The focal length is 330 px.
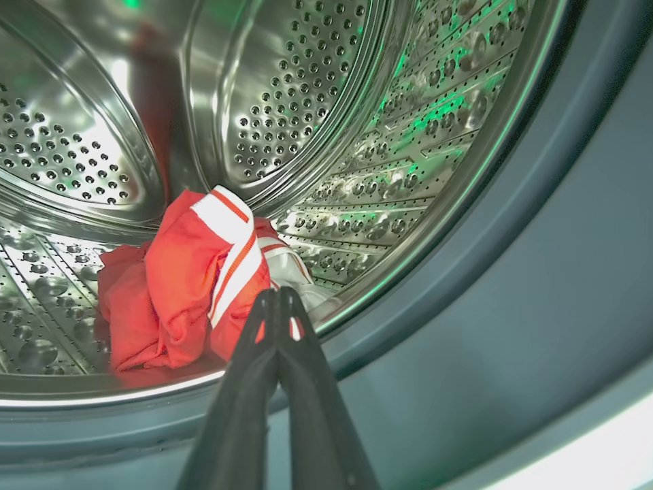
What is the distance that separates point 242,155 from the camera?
38.4cm

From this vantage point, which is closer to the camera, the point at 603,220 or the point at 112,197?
the point at 603,220

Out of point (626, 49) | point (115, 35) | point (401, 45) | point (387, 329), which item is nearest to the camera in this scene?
point (626, 49)

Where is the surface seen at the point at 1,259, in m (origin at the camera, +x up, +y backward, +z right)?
(-0.015, -0.280, -0.314)

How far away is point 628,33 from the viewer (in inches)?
3.50

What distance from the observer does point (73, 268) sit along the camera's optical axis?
32.1 cm

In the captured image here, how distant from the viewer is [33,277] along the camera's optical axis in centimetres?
29.0

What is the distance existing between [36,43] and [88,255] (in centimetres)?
21.3

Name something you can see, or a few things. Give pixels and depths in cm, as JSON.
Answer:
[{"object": "grey gasket", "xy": [533, 237], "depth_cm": 11.5}, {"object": "red-and-white garment", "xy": [172, 286], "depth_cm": 15.2}]

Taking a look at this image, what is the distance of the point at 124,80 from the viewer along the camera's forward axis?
28.7 cm

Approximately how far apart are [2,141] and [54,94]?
0.08 metres

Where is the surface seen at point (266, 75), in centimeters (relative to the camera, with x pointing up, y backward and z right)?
(17.5, -33.4, -6.2)

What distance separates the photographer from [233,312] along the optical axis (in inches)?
5.88

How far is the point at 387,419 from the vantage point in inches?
5.09

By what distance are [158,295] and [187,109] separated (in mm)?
241

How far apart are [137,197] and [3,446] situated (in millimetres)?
313

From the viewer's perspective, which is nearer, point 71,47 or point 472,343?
point 472,343

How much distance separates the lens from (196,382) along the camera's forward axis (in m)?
0.17
